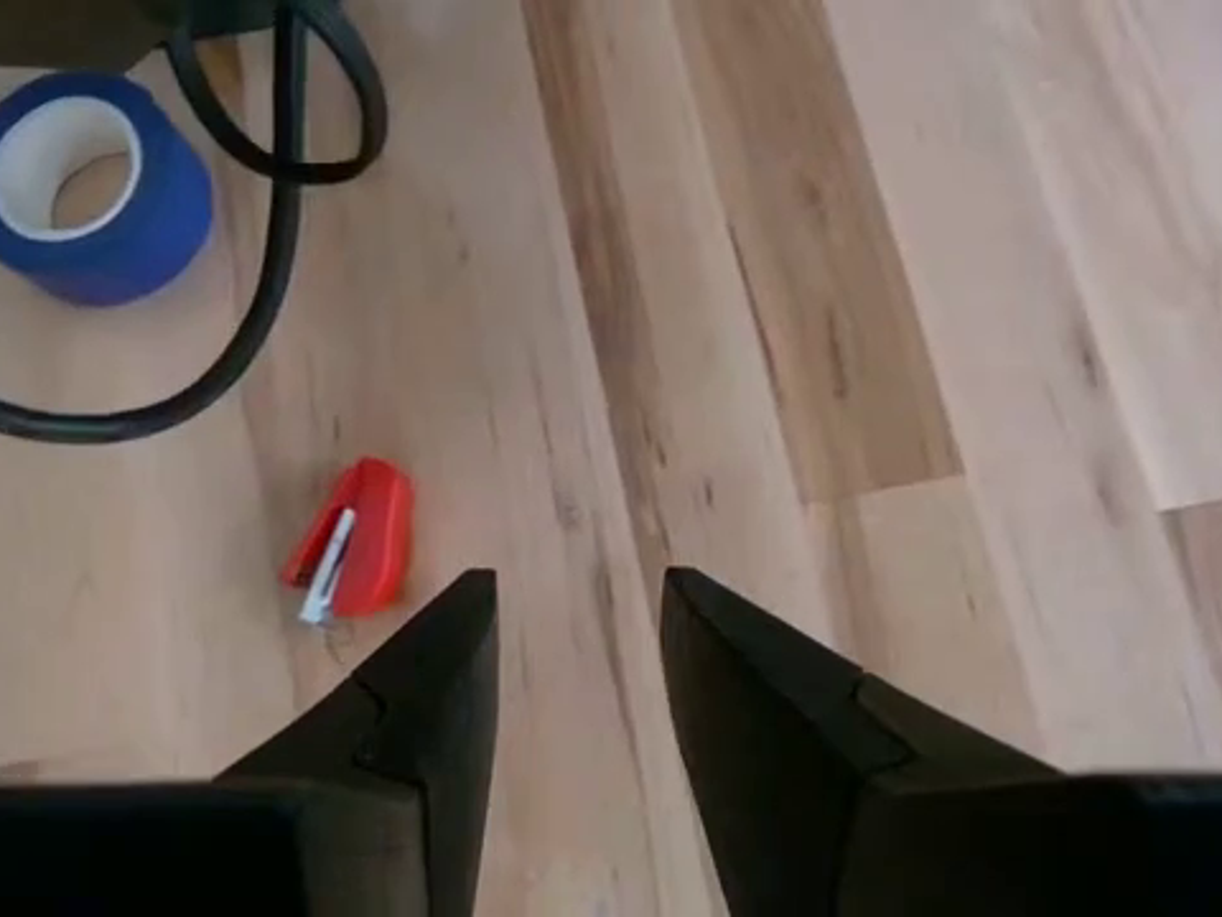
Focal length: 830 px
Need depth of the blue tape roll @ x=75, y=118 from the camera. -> 23.2 centimeters.
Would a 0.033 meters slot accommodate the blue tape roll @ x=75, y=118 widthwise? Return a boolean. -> False
